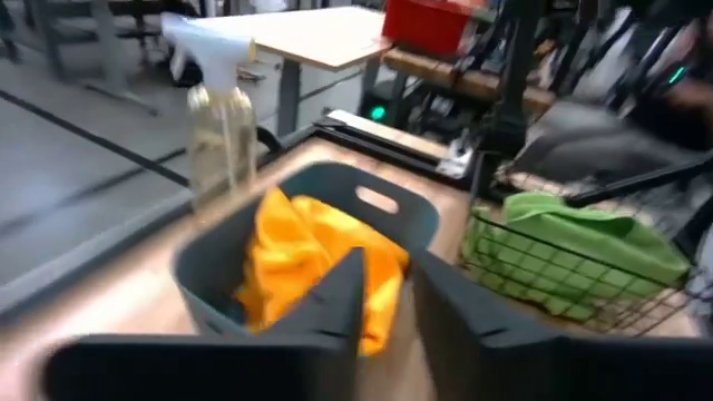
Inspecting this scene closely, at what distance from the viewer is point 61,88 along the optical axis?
110.32 inches

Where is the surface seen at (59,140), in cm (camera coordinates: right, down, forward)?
(-185.9, -38.9, 221.4)

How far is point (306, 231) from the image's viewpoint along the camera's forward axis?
35.8cm

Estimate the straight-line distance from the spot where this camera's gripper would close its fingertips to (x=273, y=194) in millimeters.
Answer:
293

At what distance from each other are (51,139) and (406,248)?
2661mm

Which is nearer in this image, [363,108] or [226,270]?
[226,270]

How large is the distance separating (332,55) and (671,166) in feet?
4.243

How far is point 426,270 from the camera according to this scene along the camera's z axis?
8.9cm

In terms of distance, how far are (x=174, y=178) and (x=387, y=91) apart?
141.3 centimetres

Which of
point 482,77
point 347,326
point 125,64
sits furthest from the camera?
point 125,64

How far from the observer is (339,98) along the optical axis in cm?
353.2

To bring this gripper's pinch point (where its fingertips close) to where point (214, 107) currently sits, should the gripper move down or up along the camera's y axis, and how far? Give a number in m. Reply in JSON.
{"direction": "up", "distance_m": 0.119}

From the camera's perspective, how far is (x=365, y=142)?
82.0cm

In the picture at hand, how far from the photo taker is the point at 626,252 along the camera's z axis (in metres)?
0.456

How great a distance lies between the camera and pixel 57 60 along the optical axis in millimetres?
2845

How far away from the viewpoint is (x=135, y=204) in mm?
1857

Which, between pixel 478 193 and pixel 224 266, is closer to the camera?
pixel 224 266

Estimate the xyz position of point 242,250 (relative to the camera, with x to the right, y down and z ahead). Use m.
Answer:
(-0.130, 0.052, 0.401)

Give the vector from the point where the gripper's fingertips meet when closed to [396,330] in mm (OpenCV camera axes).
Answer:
(35, 135, 328)

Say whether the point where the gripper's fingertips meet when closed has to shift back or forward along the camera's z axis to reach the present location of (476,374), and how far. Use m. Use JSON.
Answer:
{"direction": "back", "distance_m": 0.046}

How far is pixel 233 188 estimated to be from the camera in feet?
1.398

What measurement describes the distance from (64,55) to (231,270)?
4.026 metres

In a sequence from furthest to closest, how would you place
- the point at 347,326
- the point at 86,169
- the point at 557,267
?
the point at 86,169, the point at 557,267, the point at 347,326

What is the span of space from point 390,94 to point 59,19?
106.06 inches

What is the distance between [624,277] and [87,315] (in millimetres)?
631

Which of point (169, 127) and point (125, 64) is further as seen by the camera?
point (125, 64)

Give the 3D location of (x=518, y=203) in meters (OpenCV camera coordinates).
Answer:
(0.244, 0.000, 0.549)
